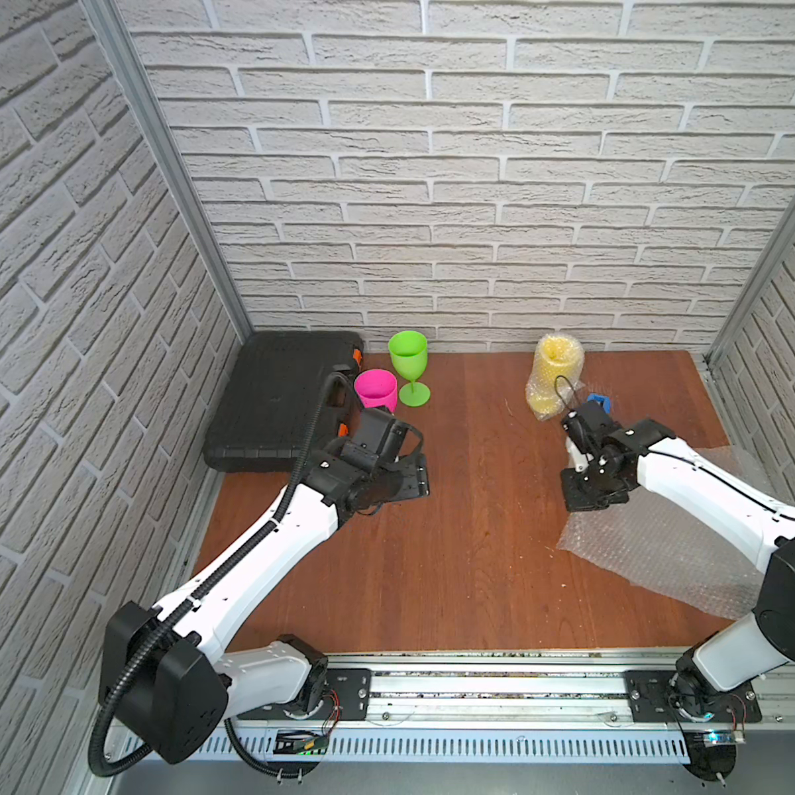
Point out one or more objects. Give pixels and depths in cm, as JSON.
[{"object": "black plastic tool case", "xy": [285, 402], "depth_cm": 103.9}, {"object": "green plastic wine glass", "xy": [409, 350], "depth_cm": 104.3}]
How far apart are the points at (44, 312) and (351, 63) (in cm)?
58.1
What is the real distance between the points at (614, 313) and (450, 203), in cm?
48.8
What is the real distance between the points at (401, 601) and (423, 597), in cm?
3.8
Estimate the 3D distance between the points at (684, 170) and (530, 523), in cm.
73.2
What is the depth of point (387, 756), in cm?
70.8
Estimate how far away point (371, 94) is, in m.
0.806
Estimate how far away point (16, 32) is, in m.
0.579
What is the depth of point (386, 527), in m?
0.937
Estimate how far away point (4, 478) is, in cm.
57.3
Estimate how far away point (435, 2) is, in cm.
71.1
